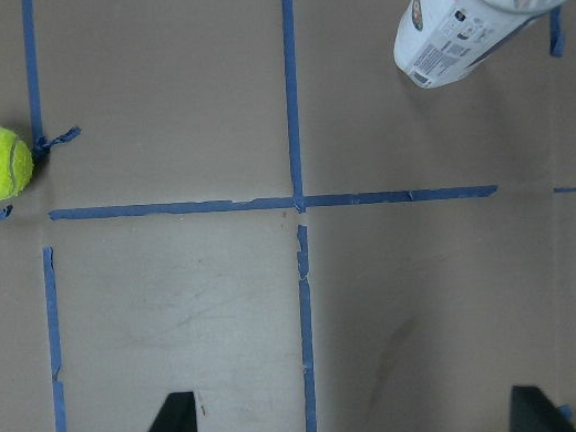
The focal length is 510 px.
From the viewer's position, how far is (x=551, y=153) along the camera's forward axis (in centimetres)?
46.8

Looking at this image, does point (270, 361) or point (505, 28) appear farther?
point (270, 361)

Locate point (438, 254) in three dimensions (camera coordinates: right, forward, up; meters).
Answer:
(0.142, 0.480, -0.036)

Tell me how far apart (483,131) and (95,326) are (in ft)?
1.35

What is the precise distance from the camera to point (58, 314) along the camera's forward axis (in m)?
0.50

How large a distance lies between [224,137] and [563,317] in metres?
0.36

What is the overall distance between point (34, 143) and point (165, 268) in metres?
0.17

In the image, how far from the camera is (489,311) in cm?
48.0

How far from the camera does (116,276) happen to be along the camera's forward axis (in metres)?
0.50

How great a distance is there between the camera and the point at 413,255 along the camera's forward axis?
1.578 feet

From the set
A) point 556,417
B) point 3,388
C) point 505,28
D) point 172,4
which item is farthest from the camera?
point 3,388

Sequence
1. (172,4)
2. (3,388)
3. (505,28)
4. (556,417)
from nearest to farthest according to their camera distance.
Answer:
(556,417), (505,28), (172,4), (3,388)

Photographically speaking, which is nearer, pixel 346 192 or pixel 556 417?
pixel 556 417

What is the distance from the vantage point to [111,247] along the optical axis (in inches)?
19.56

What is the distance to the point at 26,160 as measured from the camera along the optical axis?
463 mm

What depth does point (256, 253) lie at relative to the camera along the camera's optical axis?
0.49 metres

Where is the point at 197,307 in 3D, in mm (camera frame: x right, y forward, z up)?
(-86, 496, -88)

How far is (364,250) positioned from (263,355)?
0.14 m

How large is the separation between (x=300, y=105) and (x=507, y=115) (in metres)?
0.19

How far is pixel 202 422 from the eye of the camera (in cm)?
50.2

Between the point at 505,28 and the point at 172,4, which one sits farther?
the point at 172,4

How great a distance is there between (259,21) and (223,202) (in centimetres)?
17.1

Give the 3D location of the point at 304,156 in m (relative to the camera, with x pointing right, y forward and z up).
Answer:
(0.015, 0.481, 0.056)
